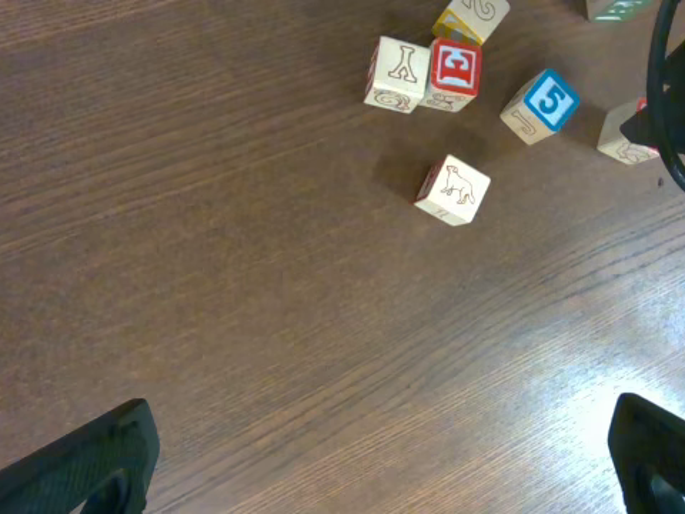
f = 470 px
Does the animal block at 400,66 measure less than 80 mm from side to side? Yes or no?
Yes.
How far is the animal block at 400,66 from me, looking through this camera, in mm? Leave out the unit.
262
